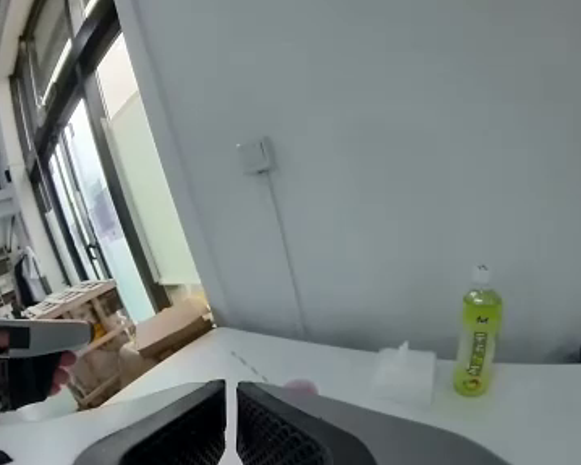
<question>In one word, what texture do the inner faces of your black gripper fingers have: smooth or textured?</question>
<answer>Textured</answer>
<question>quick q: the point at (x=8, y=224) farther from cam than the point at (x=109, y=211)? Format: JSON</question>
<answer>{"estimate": true}</answer>
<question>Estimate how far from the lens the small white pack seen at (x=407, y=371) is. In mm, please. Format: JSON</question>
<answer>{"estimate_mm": 374}</answer>
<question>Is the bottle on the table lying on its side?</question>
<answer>No, it's upright.</answer>
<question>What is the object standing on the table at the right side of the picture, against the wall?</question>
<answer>It is a bottle of yellow-green drink with a white cap.</answer>
